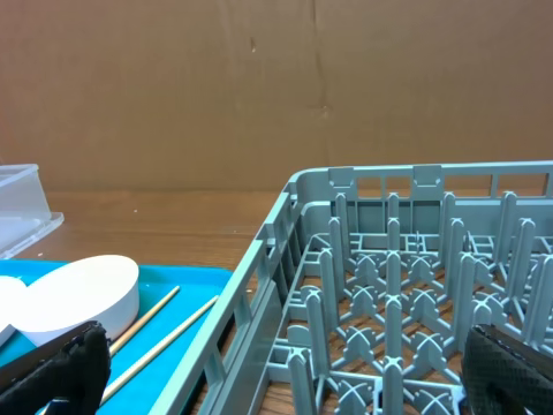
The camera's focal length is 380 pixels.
Q1. distance from fingertips to the teal tray near <202, 281>? Tell me briefly.
A1. Around 0.356 m to the teal tray near <202, 281>.

